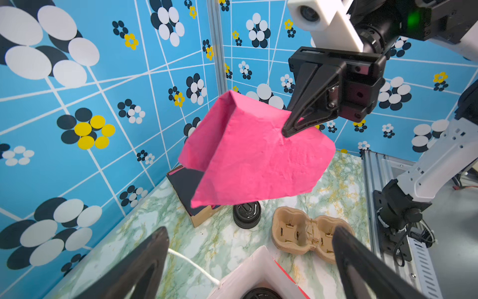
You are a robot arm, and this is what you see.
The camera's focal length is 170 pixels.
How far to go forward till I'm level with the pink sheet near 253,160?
About 7.8 cm along the axis.

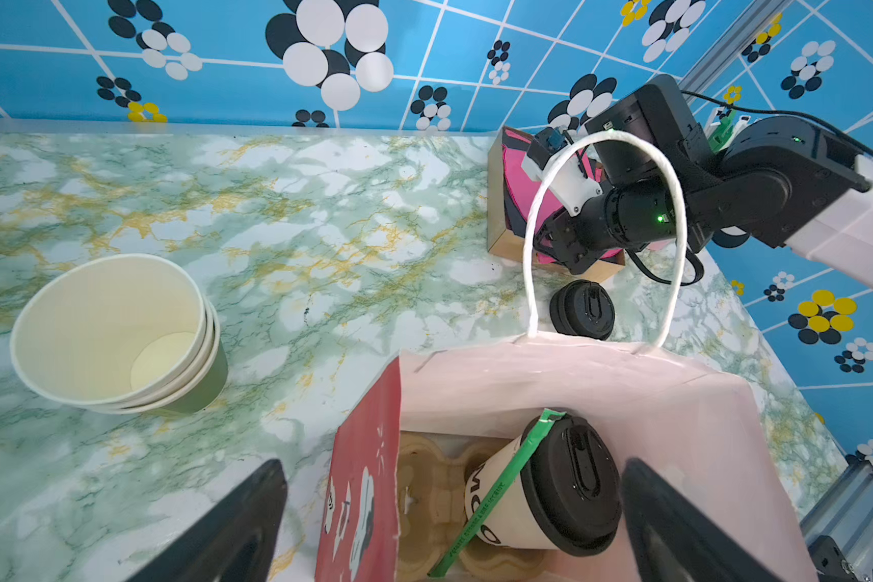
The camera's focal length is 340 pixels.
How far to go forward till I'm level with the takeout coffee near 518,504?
About 8.8 cm along the axis.

